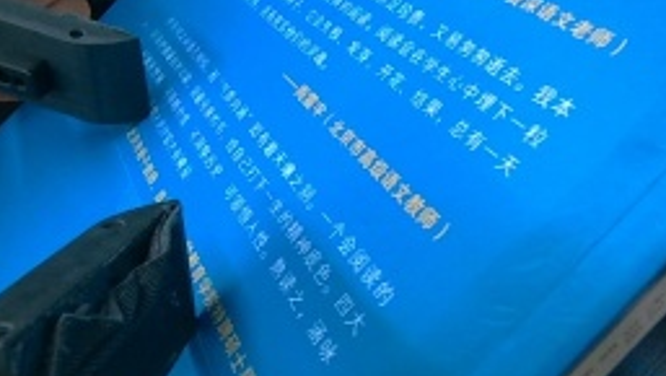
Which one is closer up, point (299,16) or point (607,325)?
Point (607,325)
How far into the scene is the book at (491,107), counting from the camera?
7.5 cm
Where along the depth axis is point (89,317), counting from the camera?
6.7 cm
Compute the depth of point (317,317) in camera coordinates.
7.7 cm
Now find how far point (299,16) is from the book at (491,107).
6.4 cm
